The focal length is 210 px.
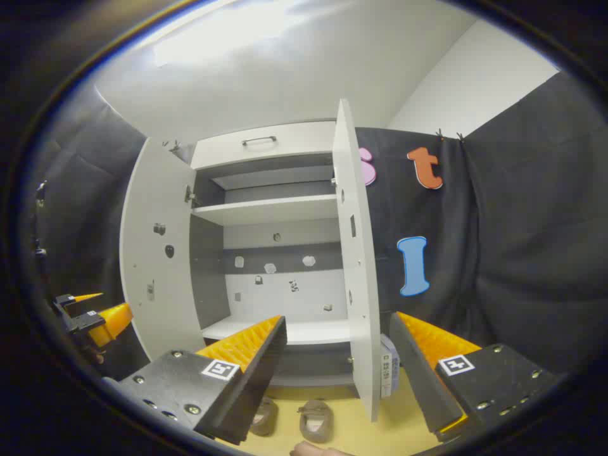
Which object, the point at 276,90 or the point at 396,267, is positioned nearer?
the point at 396,267

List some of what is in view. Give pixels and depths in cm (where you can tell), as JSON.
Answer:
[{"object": "small printed carton", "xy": [390, 370]}, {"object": "cabinet", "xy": [265, 142], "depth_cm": 62.8}]

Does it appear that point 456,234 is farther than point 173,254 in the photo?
Yes

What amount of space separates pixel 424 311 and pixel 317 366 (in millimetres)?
592

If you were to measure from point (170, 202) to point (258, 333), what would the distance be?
0.541m

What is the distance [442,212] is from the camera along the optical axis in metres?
0.846

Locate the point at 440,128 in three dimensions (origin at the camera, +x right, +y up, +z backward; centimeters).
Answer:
(89.5, 79.6, -99.3)

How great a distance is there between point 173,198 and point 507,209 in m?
1.373

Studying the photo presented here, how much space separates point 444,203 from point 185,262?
3.786 ft

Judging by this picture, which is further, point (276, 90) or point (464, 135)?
point (276, 90)

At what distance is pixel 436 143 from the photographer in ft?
3.080

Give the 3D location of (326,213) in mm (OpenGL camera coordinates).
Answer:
(83, 63, -745)

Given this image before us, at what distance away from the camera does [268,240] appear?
0.834m

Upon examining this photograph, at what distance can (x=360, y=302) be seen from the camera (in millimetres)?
307

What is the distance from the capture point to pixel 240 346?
0.320 ft

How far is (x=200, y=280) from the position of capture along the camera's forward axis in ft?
2.009

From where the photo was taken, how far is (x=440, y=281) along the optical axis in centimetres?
79.1

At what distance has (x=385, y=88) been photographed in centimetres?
147.0
